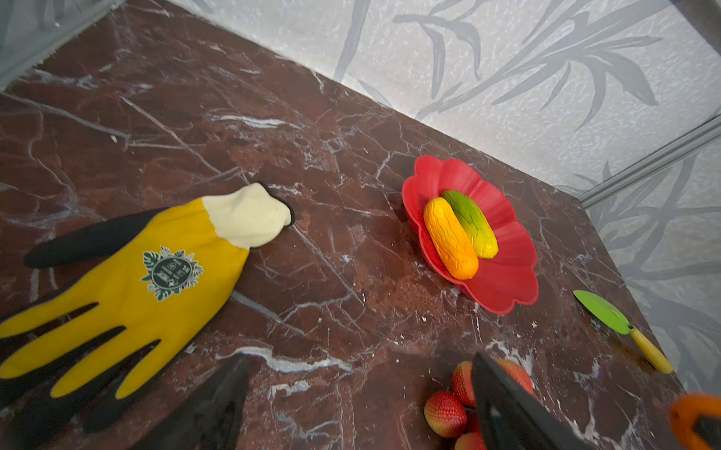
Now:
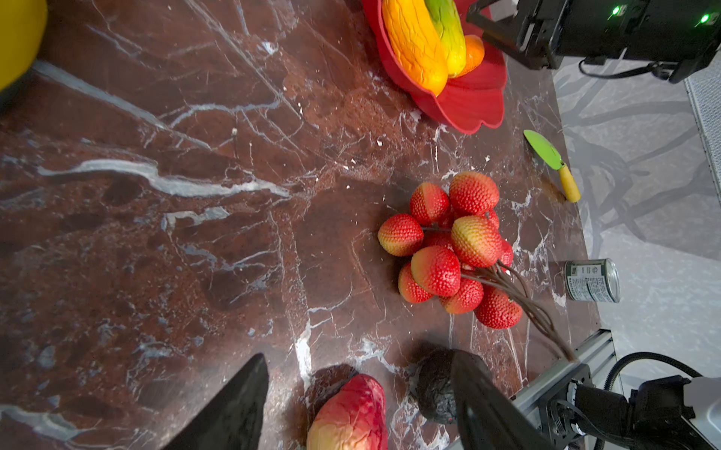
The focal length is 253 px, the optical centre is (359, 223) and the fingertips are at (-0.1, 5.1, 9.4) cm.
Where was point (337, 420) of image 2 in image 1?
out of view
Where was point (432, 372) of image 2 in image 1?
out of view
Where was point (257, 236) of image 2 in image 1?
[326, 406]
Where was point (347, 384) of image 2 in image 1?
out of view
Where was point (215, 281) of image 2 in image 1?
[293, 447]
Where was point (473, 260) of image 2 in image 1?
out of view
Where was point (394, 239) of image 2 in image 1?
[439, 419]
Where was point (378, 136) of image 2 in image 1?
[422, 313]
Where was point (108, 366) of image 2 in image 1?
out of view
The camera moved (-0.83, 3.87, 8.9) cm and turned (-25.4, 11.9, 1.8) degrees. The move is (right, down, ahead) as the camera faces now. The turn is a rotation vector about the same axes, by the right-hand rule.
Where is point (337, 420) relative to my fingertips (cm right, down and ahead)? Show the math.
Match in image 1: out of view, so can't triangulate
Depth by eye ≈ 15.9 cm
Right of the camera ≈ -1.3 cm
Down from the camera ≈ 11.6 cm
Offset = (right, down, depth) - fingertips = (-1.3, 11.6, 15.9) - (-0.1, 5.1, 9.4) = (-1.2, 6.5, 6.5) cm
Between the fingers? no
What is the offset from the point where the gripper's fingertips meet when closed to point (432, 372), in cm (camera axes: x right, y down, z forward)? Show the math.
Match in image 1: out of view, so can't triangulate
Depth by eye ≈ 22.2 cm
Right of the camera ≈ 6.4 cm
Down from the camera ≈ 12.2 cm
Offset = (right, down, depth) - fingertips = (6.4, 12.2, 22.2) - (-0.1, 5.1, 9.4) = (6.5, 7.1, 12.8) cm
Between the fingers? no
